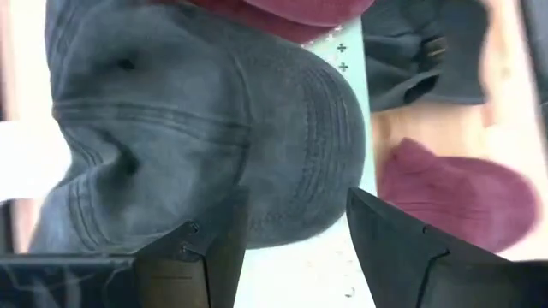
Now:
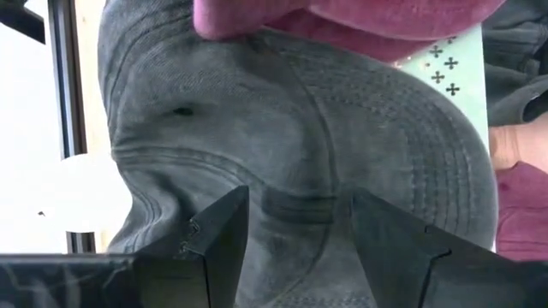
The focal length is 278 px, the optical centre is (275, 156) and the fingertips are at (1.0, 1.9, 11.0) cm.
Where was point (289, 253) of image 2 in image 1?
[214, 169]
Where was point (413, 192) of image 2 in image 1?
[307, 127]
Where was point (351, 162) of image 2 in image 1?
[261, 105]
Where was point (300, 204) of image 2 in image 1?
[222, 132]
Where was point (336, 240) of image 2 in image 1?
[253, 164]
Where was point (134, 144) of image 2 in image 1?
[76, 99]
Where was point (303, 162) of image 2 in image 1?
[224, 101]
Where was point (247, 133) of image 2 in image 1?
[182, 84]
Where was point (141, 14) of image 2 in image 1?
out of view
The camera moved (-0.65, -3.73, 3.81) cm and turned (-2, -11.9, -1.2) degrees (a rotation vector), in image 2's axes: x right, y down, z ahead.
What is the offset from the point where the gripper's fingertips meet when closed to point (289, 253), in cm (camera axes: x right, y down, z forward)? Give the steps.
Same point in image 1: (214, 169)
Lens distortion: small
With the camera's turn undone = (214, 169) rotated by (2, 11.9, 1.2) degrees = (273, 158)
Parallax in y = 158 - 253 = -95 px
Pixels from centre = 158 - 156 = 2 px
Depth = (focal length · move down - pixels from centre · move ahead) / parallax = (278 · (-3.73) - 2 · 3.81) / (-95) = (-1036.94 - 7.62) / (-95) = -1044.56 / (-95) = 11.0 cm
Right of the camera = (x - centre x) · depth / focal length = (289 - 275) · 11.0 / 278 = 0.6 cm
Down from the camera = (y - centre y) · depth / focal length = (253 - 156) · 11.0 / 278 = 3.8 cm
From the fingertips = (right, down, depth) - fingertips = (0.6, 3.8, 11.0) - (1.0, 1.9, 11.0) = (-0.4, 1.9, 0.0) cm
Is that point where the fingertips would close? no
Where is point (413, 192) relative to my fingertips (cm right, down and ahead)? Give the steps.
Same point in image 1: (307, 127)
Lens distortion: small
With the camera's turn undone = (307, 127) rotated by (2, 11.9, 1.2) degrees = (369, 117)
Parallax in y = 117 - 192 = -75 px
Pixels from centre = 117 - 156 = -39 px
Depth = (focal length · move down - pixels from centre · move ahead) / parallax = (278 · (-3.73) - (-39) · 3.81) / (-75) = (-1036.94 - (-148.59)) / (-75) = -888.35 / (-75) = 11.8 cm
Right of the camera = (x - centre x) · depth / focal length = (413 - 275) · 11.8 / 278 = 5.9 cm
Down from the camera = (y - centre y) · depth / focal length = (192 - 156) · 11.8 / 278 = 1.5 cm
From the fingertips = (right, down, depth) - fingertips = (5.9, 1.5, 11.8) - (1.0, 1.9, 11.0) = (4.9, -0.4, 0.8) cm
Is that point where the fingertips would close? maybe
